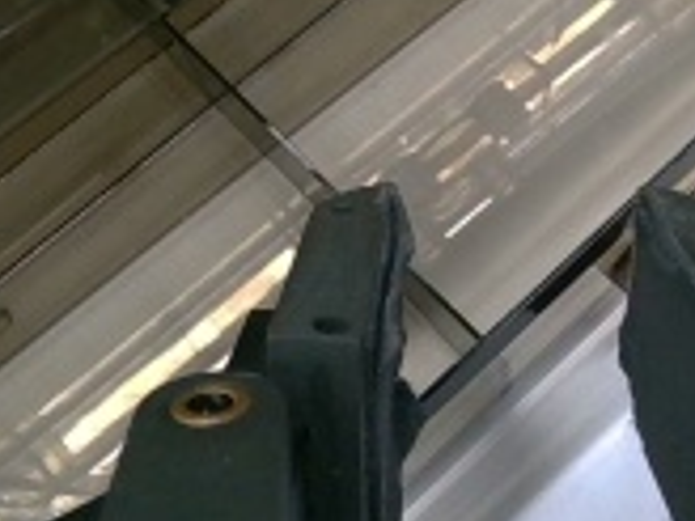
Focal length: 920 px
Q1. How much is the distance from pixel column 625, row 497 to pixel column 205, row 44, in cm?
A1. 10.0 centimetres.

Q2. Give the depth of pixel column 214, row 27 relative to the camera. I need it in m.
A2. 0.161 metres.

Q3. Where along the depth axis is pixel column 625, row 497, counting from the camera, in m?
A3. 0.119 metres.

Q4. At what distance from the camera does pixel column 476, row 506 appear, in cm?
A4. 12.3 centimetres.

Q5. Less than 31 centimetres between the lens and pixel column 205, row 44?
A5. Yes.

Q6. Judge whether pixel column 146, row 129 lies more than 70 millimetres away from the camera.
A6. Yes.

